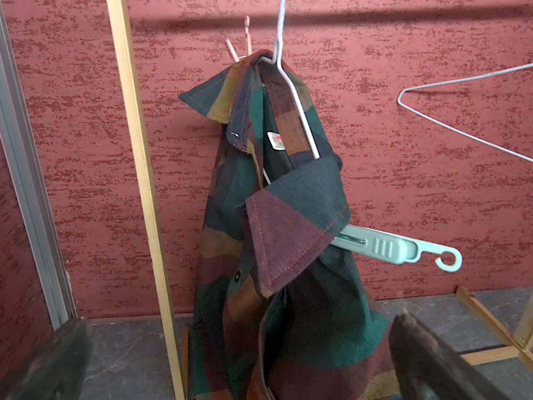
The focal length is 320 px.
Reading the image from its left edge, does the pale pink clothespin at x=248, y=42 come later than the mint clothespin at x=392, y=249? No.
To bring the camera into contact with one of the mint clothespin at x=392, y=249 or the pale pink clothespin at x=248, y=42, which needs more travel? The pale pink clothespin.
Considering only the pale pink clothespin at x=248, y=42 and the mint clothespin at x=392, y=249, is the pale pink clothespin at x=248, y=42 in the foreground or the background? The background.
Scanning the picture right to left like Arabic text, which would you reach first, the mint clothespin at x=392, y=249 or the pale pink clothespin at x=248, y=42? The mint clothespin.
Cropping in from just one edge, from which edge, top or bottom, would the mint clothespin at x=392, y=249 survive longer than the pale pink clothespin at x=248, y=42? Top.
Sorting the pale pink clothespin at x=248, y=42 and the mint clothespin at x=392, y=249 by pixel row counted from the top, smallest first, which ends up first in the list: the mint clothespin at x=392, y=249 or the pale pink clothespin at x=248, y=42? The pale pink clothespin.
